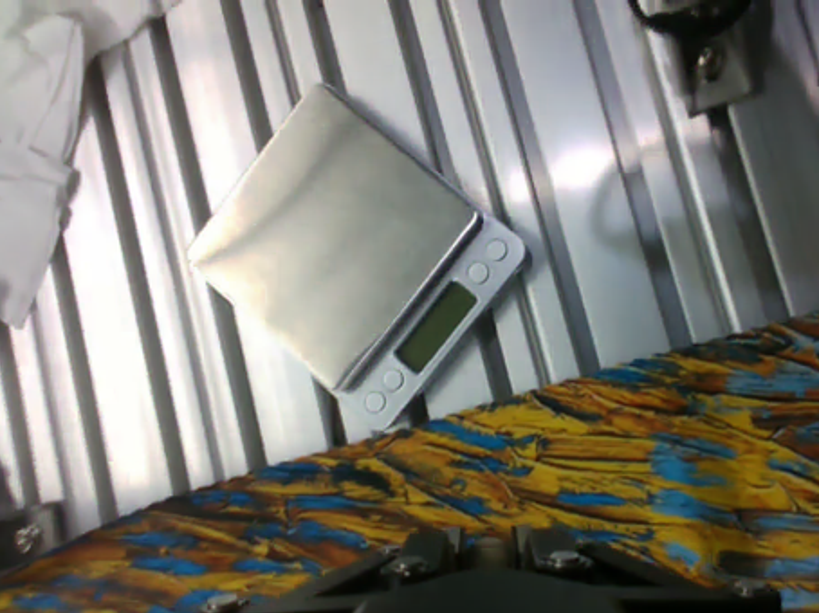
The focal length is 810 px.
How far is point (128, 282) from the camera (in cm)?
39.3
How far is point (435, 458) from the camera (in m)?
0.356
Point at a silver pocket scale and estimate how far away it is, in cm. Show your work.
Location: (352, 253)
Edges: (242, 177), (453, 347)
Size in the image = √((453 - 242)² + (347 - 177)²) = 271 px
Physical size ≈ 12.3 cm
Distance = focal length × physical size / size in the image = 810 × 12.3 / 271 = 36.8 cm
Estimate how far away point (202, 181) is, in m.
0.388
